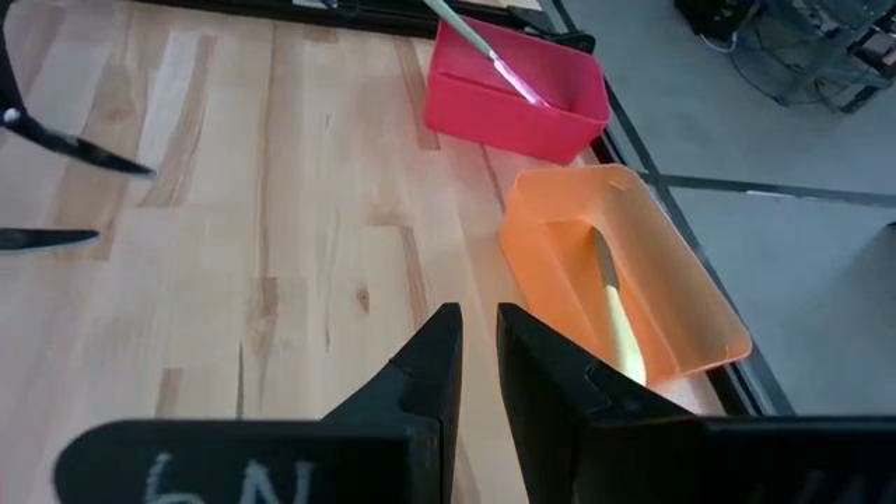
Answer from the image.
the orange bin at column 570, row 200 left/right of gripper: right
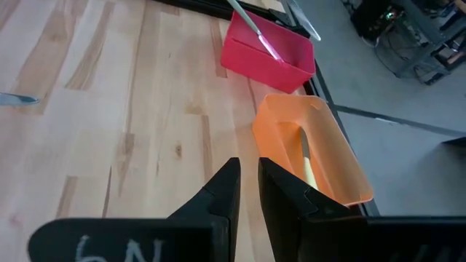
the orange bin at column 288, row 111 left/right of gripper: right
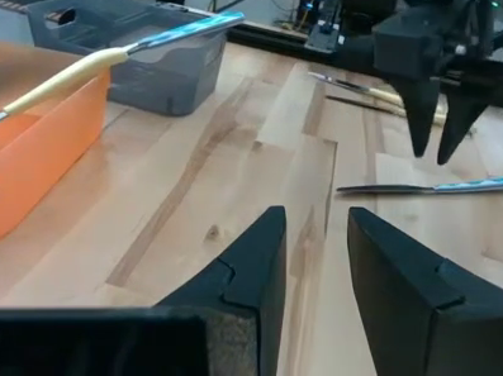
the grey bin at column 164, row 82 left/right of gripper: left
